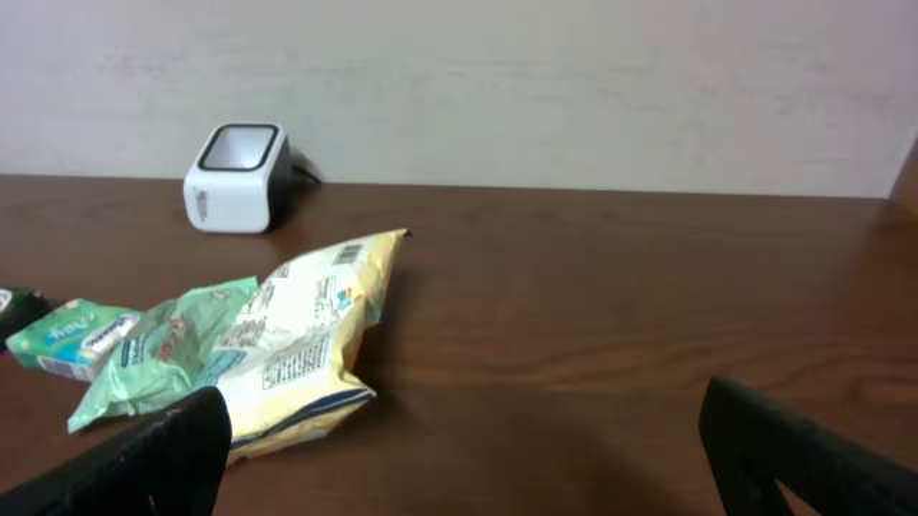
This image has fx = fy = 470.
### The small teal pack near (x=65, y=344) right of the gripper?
Nope

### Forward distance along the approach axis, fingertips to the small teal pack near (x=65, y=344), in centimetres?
18.1 cm

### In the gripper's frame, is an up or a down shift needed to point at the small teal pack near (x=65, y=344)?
Down

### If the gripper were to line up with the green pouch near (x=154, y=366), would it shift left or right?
Left

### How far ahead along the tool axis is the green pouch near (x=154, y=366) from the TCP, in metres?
0.151 m

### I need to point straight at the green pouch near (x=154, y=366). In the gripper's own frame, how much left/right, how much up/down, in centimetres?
Left: 18.1 cm, then down: 10.4 cm

